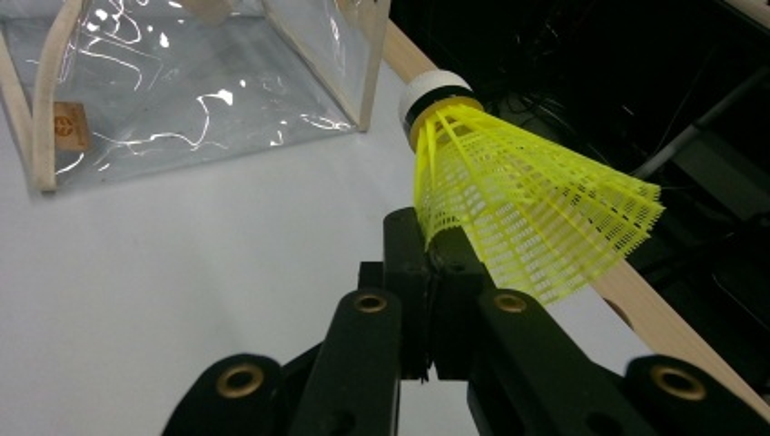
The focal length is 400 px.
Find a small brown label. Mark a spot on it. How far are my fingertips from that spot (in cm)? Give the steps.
Where the fingertips would meet: pixel (415, 240), depth ≈ 11.2 cm
Small brown label: pixel (71, 124), depth ≈ 25.4 cm
Ahead = object depth - fingertip depth = 25.4 - 11.2 = 14.2 cm
Right of the fingertips ≈ -21.2 cm
Down from the fingertips ≈ -6.7 cm
Distance = sqrt(ahead^2 + right^2 + down^2) = sqrt(14.2^2 + (-21.2)^2 + (-6.7)^2) = 26.4 cm
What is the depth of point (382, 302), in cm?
7.1
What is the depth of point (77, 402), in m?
0.19
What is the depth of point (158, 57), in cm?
34.7
